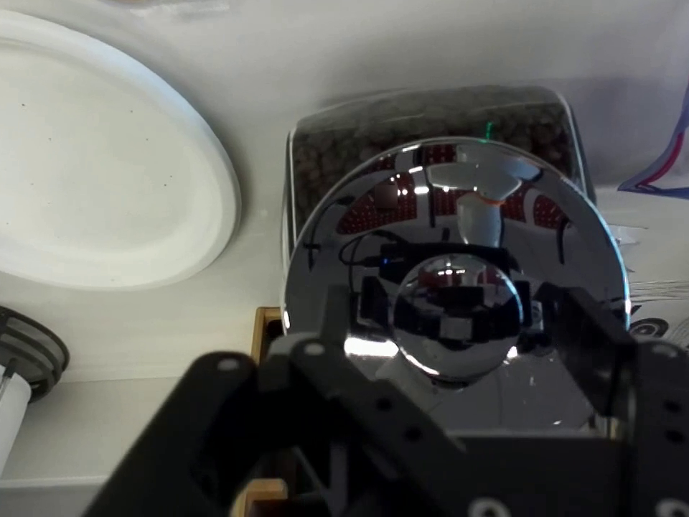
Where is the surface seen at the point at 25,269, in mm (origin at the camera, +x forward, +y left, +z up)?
(397, 238, -8)

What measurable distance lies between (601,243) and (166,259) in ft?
0.986

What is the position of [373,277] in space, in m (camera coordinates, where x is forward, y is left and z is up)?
(0.209, -0.012, -0.008)

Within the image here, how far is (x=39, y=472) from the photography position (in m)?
0.520

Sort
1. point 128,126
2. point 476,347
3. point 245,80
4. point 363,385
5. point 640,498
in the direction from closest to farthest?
point 640,498 → point 363,385 → point 476,347 → point 245,80 → point 128,126

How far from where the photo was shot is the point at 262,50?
0.920ft

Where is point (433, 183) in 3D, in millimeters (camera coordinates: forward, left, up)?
(208, -35, 30)

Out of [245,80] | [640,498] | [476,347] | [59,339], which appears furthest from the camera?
[59,339]

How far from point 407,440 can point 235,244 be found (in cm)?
33.3

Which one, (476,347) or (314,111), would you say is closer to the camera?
(476,347)

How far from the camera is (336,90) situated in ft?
0.981

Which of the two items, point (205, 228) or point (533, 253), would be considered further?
point (205, 228)

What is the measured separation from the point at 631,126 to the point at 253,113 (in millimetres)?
228

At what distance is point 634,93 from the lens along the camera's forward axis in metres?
0.301

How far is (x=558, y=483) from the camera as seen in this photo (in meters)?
0.084

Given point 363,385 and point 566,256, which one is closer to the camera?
point 363,385

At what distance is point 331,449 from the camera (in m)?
0.102

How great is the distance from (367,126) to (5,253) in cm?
30.3

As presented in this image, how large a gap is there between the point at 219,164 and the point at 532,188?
0.187 metres

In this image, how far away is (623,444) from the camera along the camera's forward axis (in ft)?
0.306

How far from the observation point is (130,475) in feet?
0.274

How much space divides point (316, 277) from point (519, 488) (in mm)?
138

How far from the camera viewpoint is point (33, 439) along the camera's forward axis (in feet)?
1.768
